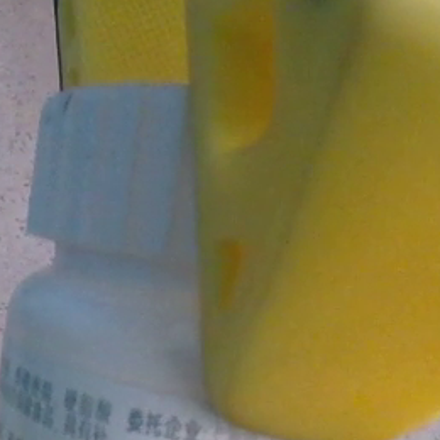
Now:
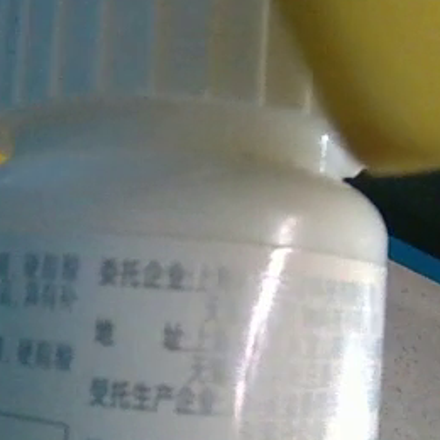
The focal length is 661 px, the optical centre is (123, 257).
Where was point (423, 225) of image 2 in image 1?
out of view
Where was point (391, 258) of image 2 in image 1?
out of view
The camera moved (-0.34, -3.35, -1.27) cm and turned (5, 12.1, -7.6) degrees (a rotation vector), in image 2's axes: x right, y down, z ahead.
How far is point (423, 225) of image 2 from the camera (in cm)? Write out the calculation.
Match in image 1: out of view, so can't triangulate
Depth by eye ~ 66.0 cm
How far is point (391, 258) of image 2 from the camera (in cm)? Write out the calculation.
Match in image 1: out of view, so can't triangulate
Depth by eye ~ 65.5 cm
